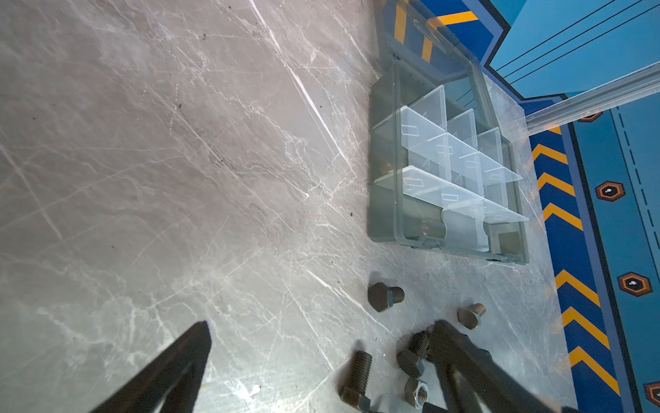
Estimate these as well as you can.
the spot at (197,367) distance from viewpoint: 8.5 cm
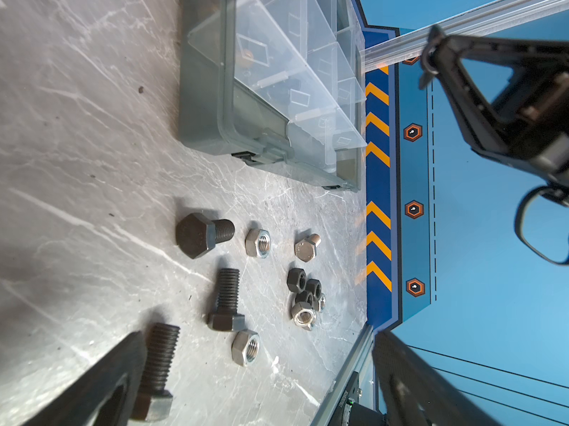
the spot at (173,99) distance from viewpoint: 14.4 cm
